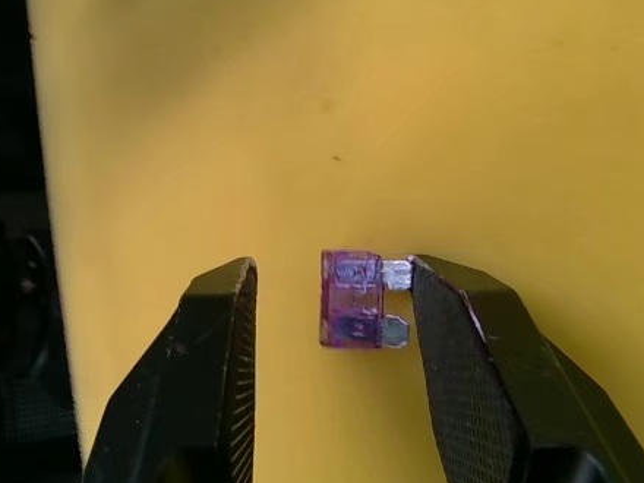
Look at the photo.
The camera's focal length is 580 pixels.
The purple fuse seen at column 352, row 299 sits 0.101 metres from the camera.
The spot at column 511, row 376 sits 0.065 metres from the camera.
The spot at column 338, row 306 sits 0.101 metres from the camera.
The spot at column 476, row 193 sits 0.099 metres from the camera.
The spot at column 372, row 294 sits 0.100 metres from the camera.
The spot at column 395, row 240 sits 0.109 metres from the camera.
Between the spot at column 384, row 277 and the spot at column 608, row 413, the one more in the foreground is the spot at column 608, row 413.
